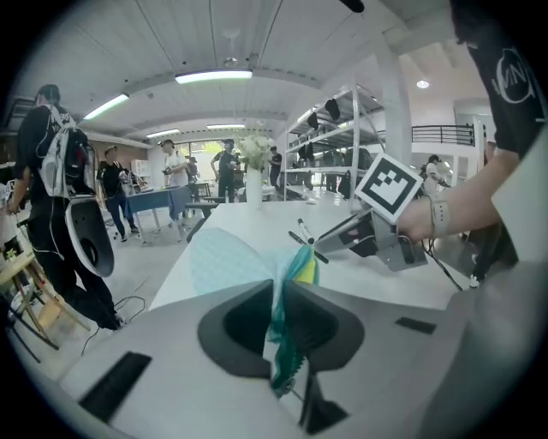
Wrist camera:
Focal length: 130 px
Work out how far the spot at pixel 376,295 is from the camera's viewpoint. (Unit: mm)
The depth is 154 mm.
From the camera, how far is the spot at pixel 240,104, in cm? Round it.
272 cm.
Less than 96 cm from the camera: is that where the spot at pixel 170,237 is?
no
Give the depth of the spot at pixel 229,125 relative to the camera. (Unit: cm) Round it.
344 cm or so.
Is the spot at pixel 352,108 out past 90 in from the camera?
no
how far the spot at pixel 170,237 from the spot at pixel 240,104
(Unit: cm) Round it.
Straight line: 360 cm.
